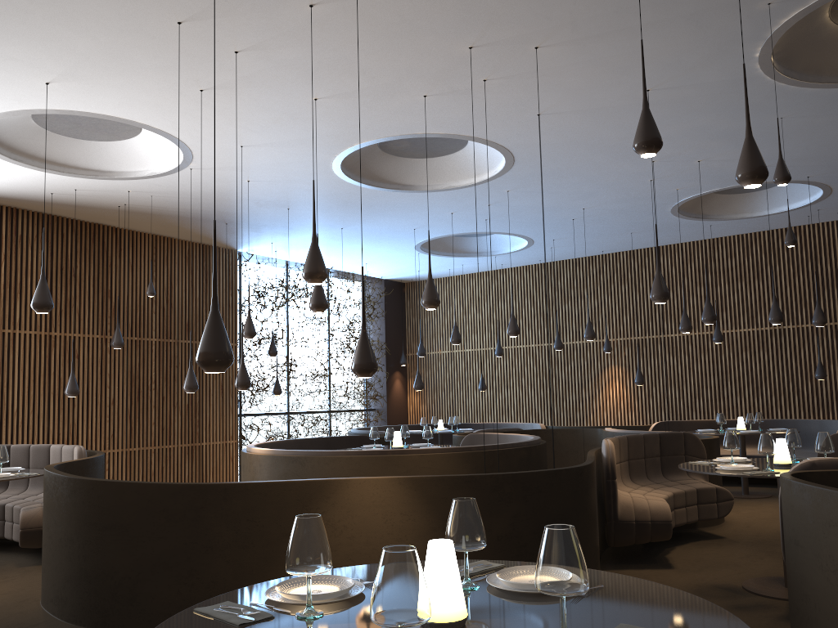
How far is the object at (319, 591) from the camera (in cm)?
242.1
